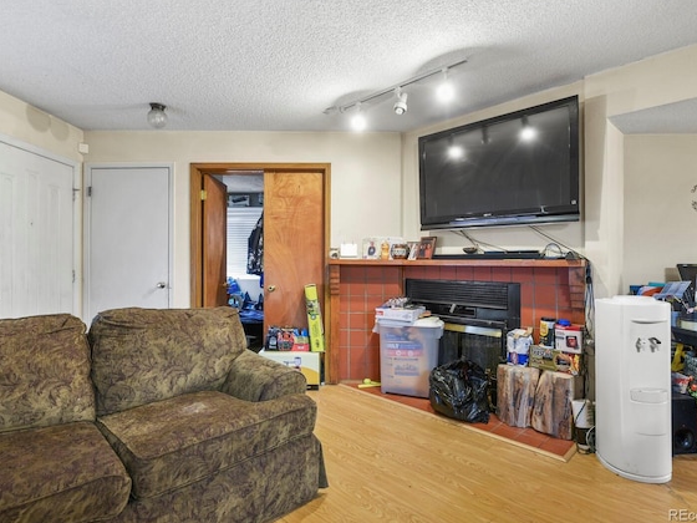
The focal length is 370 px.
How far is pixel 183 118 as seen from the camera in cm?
323

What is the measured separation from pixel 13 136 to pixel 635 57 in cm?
430

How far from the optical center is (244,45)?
212cm

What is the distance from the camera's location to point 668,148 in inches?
107

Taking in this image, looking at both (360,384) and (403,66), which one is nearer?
(403,66)

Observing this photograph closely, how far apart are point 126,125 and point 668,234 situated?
4506 mm

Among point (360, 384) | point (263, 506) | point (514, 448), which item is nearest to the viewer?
point (263, 506)

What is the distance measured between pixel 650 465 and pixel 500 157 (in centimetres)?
204

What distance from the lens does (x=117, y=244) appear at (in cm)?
349

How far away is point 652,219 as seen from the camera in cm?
274

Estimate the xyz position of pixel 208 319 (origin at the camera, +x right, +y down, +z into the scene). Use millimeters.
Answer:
(-834, 345, 2236)

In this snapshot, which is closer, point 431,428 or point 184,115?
point 431,428

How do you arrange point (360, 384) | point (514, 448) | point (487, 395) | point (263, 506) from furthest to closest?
point (360, 384), point (487, 395), point (514, 448), point (263, 506)

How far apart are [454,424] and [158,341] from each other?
1.98m

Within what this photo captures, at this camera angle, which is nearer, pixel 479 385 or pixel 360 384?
pixel 479 385

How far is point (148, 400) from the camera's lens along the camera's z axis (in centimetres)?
188

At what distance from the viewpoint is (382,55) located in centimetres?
221

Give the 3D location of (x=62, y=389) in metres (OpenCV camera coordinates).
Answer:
(-1.27, 0.57, 1.67)

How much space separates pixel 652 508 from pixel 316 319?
2490 mm

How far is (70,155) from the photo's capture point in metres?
3.36

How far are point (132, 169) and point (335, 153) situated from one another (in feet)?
6.22

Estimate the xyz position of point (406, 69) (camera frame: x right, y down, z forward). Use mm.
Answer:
(369, -1224, 2372)

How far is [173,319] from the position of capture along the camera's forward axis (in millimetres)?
2129
